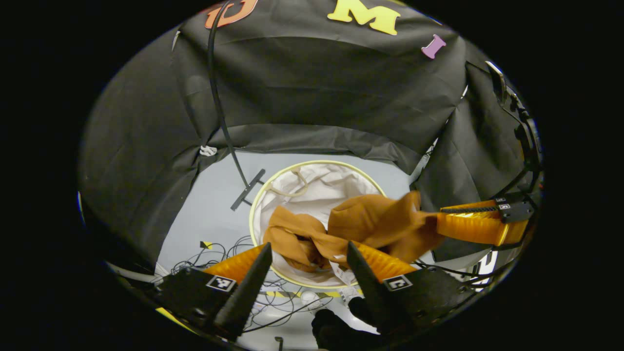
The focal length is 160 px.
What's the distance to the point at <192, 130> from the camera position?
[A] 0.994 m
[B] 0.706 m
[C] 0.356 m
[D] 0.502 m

B

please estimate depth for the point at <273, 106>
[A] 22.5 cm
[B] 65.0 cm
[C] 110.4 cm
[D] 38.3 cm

B

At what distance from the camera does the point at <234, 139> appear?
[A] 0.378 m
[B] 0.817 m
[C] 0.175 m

B

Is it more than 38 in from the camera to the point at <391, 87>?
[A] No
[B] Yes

A

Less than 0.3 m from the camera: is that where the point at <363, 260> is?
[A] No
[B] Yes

B

